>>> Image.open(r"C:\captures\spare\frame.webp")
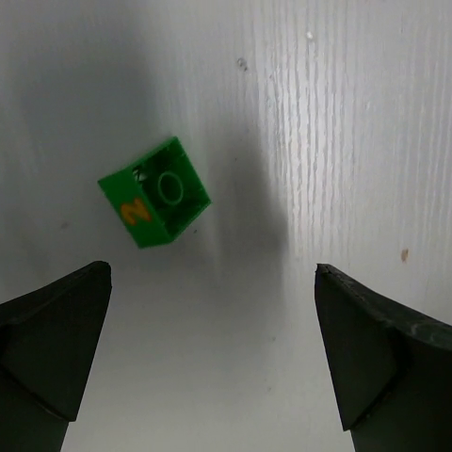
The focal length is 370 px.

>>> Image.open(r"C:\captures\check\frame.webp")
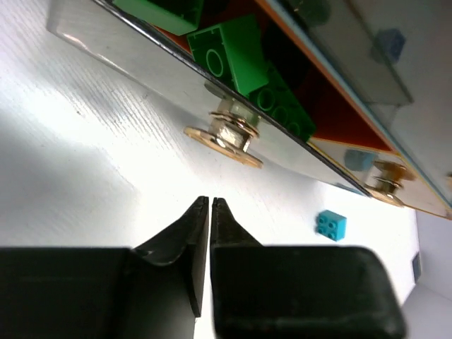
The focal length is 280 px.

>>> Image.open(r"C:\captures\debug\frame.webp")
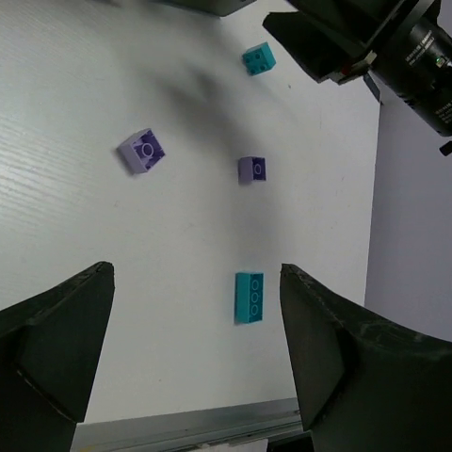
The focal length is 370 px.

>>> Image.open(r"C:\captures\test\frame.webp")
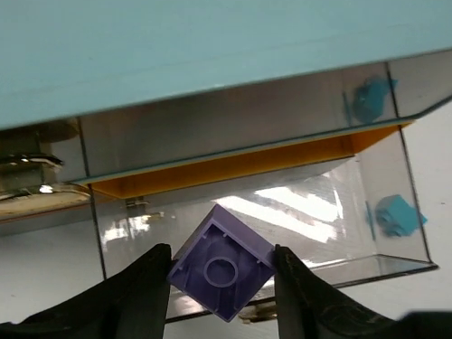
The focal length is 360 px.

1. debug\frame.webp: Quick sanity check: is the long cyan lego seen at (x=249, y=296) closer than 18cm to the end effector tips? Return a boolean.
False
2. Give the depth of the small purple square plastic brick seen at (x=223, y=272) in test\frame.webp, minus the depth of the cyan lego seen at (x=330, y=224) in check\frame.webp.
-24.5cm.
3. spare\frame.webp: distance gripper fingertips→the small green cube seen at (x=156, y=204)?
Roughly 3.4cm.
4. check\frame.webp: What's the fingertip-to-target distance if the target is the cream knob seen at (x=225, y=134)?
Roughly 4.3cm.
